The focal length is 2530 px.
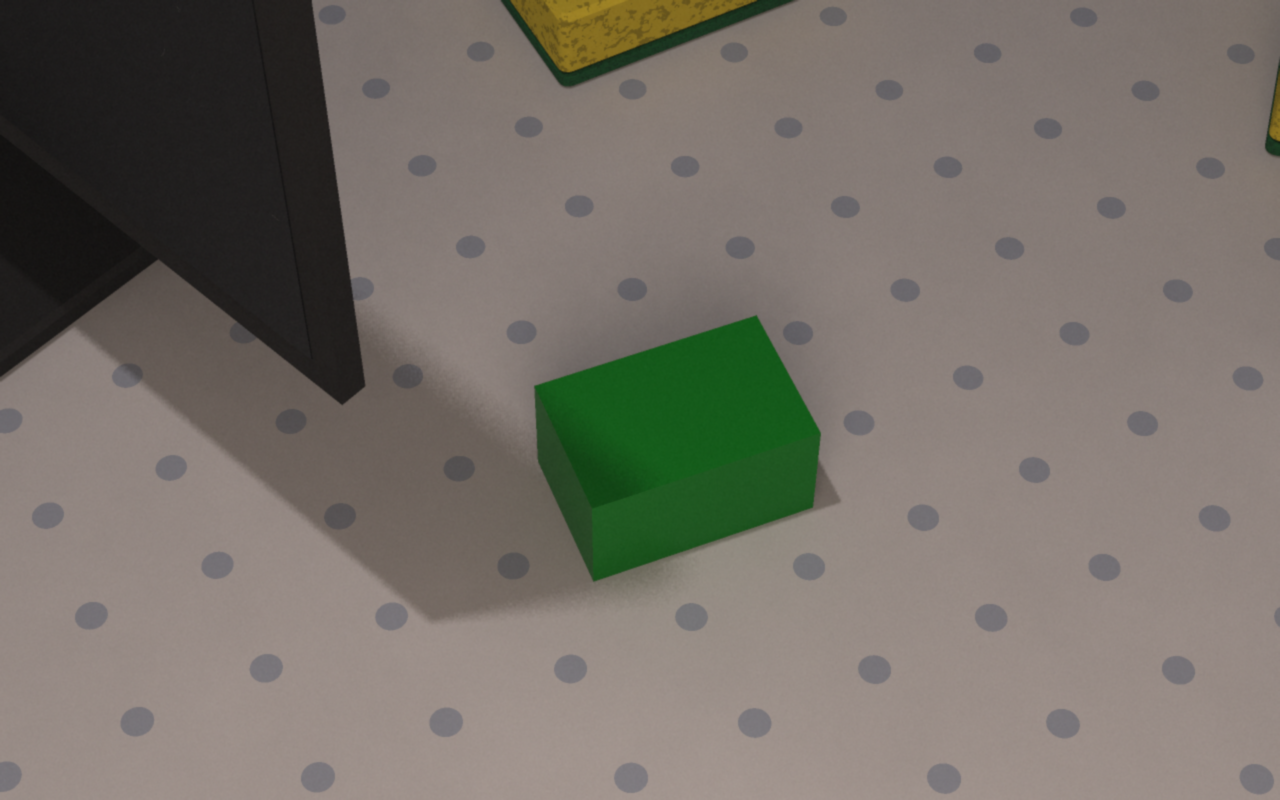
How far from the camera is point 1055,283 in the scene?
31.01 inches

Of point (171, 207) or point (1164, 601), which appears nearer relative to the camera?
point (171, 207)

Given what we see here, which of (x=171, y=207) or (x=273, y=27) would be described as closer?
(x=273, y=27)

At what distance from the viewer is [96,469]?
744 mm

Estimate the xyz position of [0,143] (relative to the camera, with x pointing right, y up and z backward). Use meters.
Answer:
(-0.204, 0.082, -0.807)

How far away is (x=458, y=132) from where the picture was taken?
32.44 inches

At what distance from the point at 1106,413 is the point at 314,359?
10.24 inches

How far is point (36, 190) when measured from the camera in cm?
79.5

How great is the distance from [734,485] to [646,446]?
2.8 cm

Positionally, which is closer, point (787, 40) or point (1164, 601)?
point (1164, 601)

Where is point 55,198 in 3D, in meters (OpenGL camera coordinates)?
(-0.184, 0.063, -0.793)

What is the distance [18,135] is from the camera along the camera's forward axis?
669 millimetres

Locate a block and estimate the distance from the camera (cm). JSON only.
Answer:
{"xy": [676, 447], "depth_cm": 70.4}

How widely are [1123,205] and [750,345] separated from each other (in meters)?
0.154

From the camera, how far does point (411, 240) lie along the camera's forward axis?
797 millimetres

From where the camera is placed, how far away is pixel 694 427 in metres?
0.708

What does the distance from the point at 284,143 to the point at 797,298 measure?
0.864 feet

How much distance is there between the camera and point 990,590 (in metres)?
0.721
